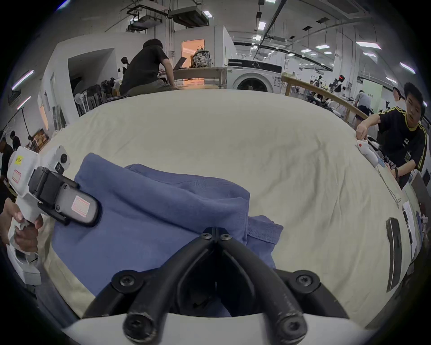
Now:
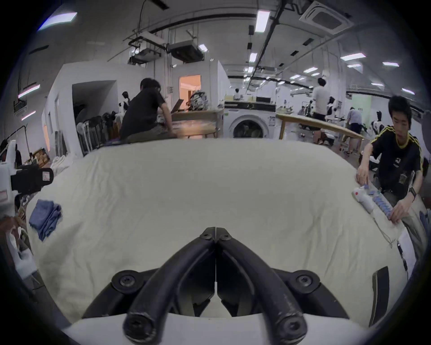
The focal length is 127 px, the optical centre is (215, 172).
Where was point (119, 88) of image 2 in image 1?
[118, 55]
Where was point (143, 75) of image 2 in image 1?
[143, 40]
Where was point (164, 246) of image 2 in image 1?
[156, 150]
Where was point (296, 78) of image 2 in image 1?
[307, 52]
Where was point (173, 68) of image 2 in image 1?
[175, 33]
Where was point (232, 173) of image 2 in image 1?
[233, 105]
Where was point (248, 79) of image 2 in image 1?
[256, 47]
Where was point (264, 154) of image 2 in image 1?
[267, 100]
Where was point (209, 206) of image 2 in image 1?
[208, 122]
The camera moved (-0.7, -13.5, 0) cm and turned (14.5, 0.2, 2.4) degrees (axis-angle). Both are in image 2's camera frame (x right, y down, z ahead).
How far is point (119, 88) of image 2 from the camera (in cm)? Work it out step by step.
Match in image 1: (118, 55)
Lens distortion: too large to triangulate
Estimated depth ~ 324.8 cm
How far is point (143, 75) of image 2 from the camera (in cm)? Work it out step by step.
Match in image 1: (143, 40)
Lens distortion: too large to triangulate
Estimated depth ~ 414.8 cm
